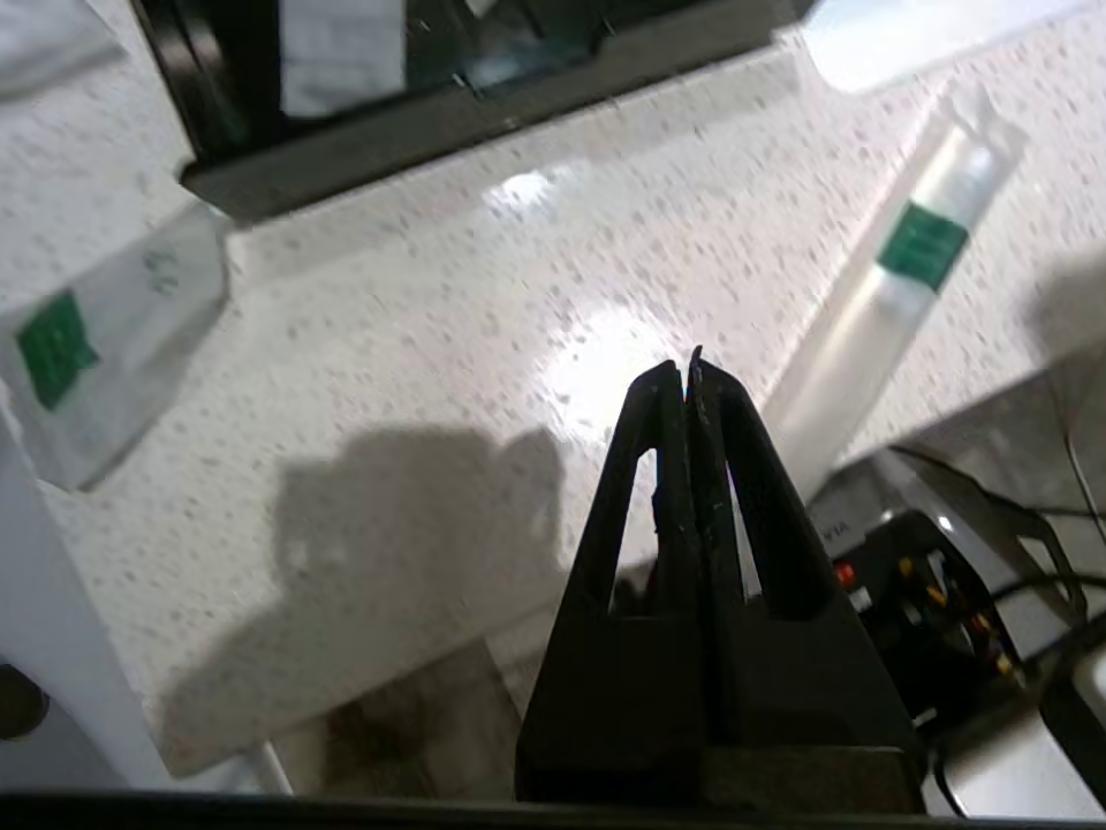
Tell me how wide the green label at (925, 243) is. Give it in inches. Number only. 1.1
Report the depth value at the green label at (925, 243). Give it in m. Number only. 0.293
